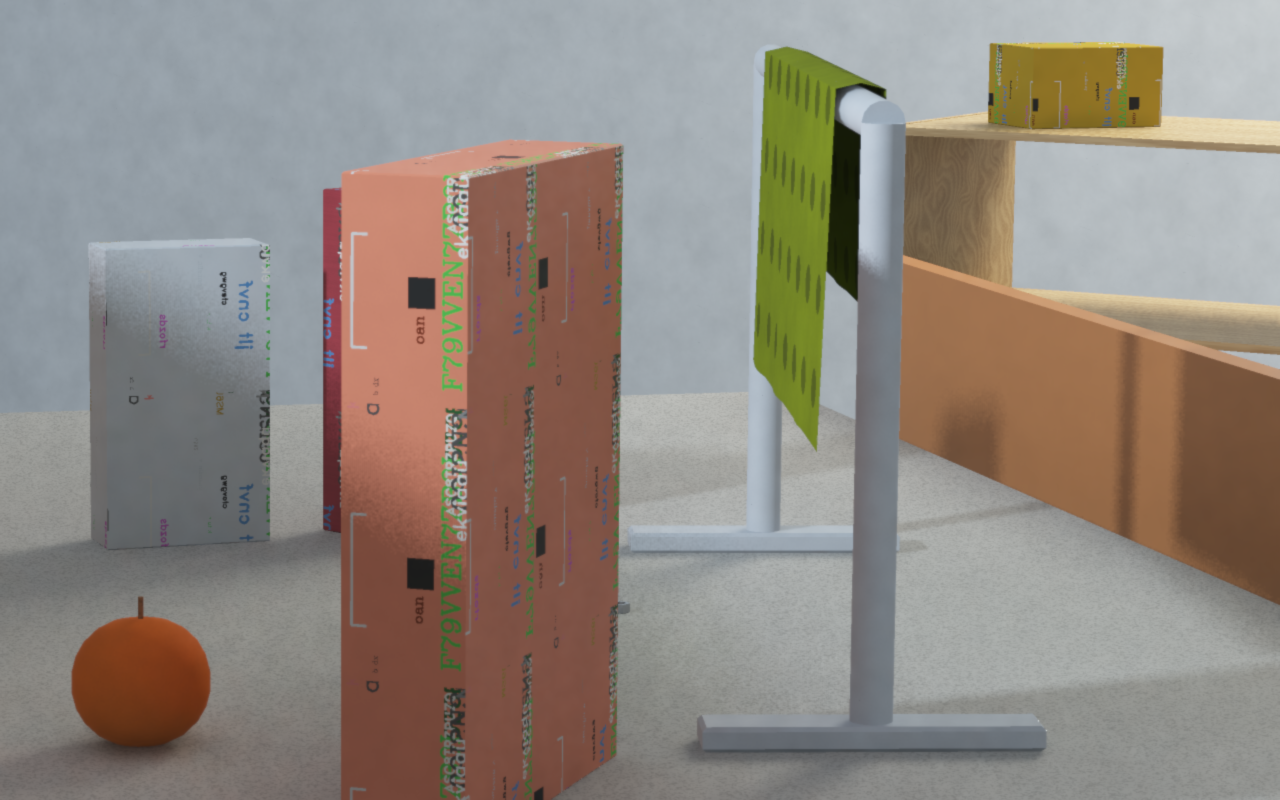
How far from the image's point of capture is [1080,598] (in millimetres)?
2164

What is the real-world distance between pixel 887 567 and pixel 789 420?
1050 mm

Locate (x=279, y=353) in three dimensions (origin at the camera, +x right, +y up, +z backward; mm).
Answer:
(-534, 69, -5729)

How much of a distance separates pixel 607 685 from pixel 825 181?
28.2 centimetres

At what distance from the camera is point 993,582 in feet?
7.247

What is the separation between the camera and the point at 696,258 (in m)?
5.377

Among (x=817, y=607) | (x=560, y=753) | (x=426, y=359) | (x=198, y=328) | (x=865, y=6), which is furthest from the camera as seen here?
(x=865, y=6)

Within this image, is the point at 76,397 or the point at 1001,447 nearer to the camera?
the point at 1001,447

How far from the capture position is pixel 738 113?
17.451 feet

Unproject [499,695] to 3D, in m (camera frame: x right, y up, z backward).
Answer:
(-0.059, -0.124, -1.619)

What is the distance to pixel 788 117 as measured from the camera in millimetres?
2045

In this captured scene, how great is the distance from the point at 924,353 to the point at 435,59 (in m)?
2.739

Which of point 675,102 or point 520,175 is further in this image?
point 675,102

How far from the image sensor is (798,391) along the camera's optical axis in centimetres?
195.2

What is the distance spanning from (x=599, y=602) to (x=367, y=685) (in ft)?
0.573

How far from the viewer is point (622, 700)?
189.0 cm

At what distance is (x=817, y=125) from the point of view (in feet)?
6.271

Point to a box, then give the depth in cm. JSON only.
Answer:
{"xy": [179, 392], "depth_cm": 227.8}
